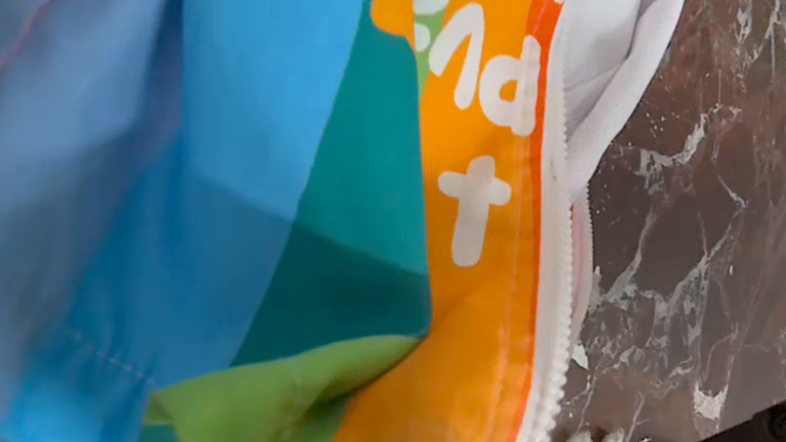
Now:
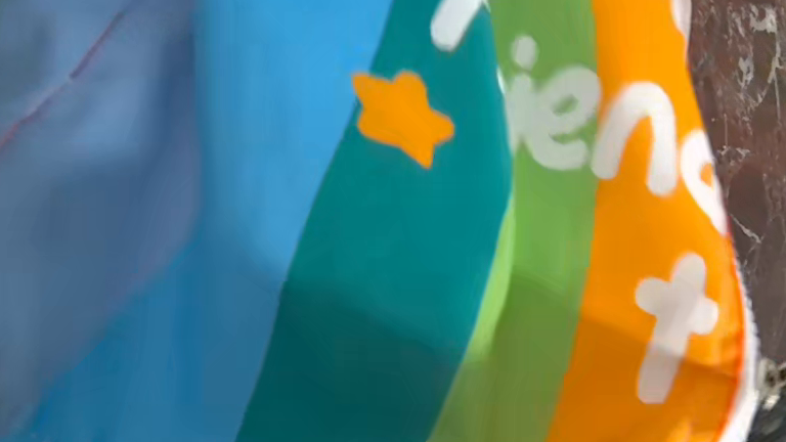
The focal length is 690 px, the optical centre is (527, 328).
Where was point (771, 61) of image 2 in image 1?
[769, 15]
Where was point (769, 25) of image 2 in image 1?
out of view
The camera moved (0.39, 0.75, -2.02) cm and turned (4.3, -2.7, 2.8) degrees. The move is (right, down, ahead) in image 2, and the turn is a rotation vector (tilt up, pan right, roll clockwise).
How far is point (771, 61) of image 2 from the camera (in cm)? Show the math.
In image 1: (769, 15)
Lens distortion: small, but non-square pixels can throw off triangulation
Estimated depth ≈ 52.4 cm
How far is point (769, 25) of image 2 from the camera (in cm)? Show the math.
In image 1: out of view, so can't triangulate
Estimated depth ≈ 51.6 cm
